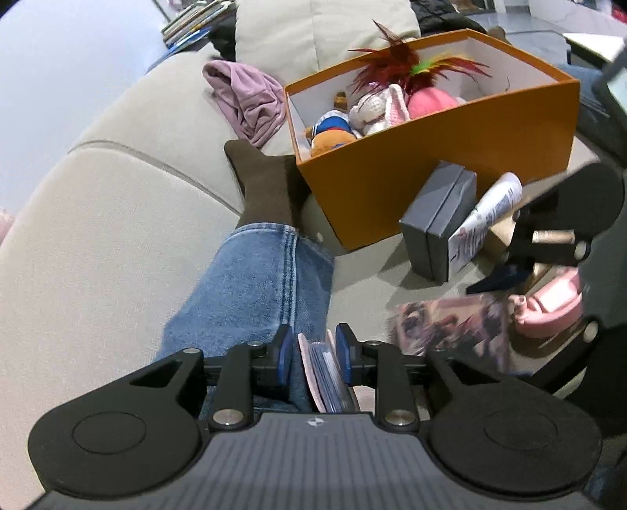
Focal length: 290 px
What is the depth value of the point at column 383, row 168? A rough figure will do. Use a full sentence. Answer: The z-distance from the camera to the point at column 383, row 168 is 23 centimeters.
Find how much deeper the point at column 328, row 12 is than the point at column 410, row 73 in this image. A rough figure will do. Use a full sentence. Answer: The additional distance from the camera to the point at column 328, row 12, beyond the point at column 410, row 73, is 16 centimeters.
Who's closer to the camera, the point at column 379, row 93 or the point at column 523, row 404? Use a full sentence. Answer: The nearer to the camera, of the point at column 379, row 93 and the point at column 523, row 404, is the point at column 523, row 404.
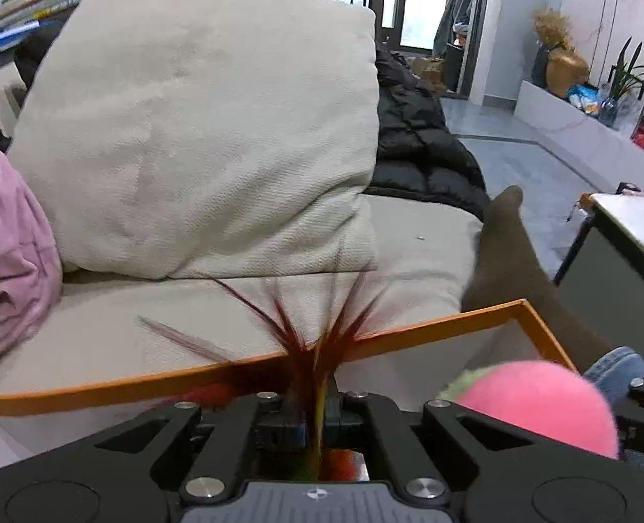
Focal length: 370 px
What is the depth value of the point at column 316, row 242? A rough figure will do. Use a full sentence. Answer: The z-distance from the camera to the point at column 316, row 242 is 36 centimeters.
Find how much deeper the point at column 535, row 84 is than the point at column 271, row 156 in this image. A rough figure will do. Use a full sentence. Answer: The additional distance from the camera to the point at column 535, row 84, beyond the point at column 271, row 156, is 184 centimeters.
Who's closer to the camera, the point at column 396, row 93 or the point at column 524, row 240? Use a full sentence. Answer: The nearer to the camera, of the point at column 396, row 93 and the point at column 524, row 240, is the point at column 524, row 240.
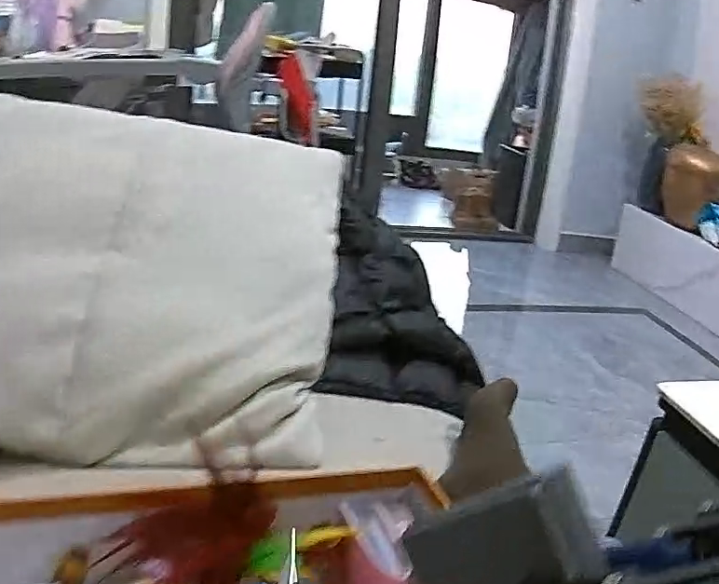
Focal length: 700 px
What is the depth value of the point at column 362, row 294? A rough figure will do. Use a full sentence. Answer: The z-distance from the camera to the point at column 362, row 294 is 83 centimeters.
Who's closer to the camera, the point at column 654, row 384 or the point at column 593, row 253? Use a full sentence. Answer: The nearer to the camera, of the point at column 654, row 384 and the point at column 593, row 253, is the point at column 654, row 384.
